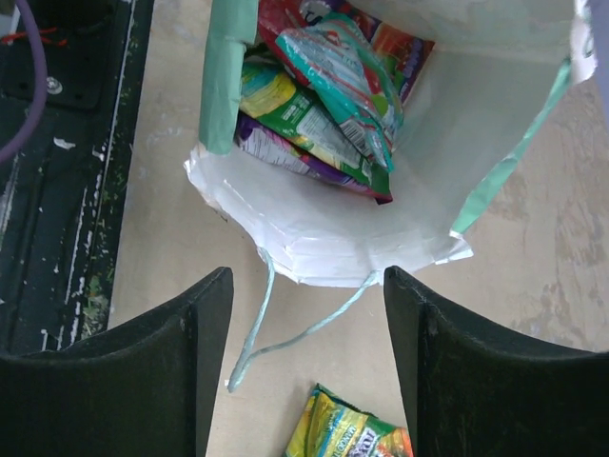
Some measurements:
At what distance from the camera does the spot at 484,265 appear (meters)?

0.446m

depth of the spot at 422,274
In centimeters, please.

41.1cm

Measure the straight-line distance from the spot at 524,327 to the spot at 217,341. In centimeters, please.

43.7cm

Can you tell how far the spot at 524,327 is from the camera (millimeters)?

443mm

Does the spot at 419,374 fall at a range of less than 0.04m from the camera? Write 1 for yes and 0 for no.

0

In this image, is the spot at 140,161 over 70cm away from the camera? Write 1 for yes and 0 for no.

0

